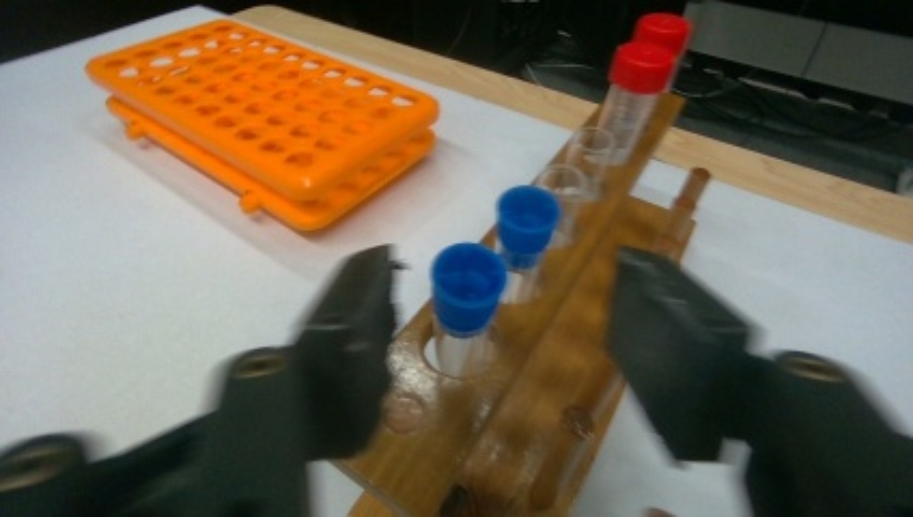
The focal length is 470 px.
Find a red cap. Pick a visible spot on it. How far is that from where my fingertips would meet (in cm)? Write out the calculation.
Where the fingertips would meet: at (492, 285), depth ≈ 11.2 cm
Red cap: at (642, 61), depth ≈ 16.4 cm
Forward = object depth - fingertip depth = 16.4 - 11.2 = 5.2 cm
Right of the fingertips ≈ 5.7 cm
Down from the fingertips ≈ -7.6 cm
Straight-line distance = √(forward² + right² + down²) = √(5.2² + 5.7² + (-7.6)²) = 10.8 cm
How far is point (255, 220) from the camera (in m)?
0.295
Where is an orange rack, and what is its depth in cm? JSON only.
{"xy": [300, 128], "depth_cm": 28.8}
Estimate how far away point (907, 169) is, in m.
1.409
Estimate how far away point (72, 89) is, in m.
0.410
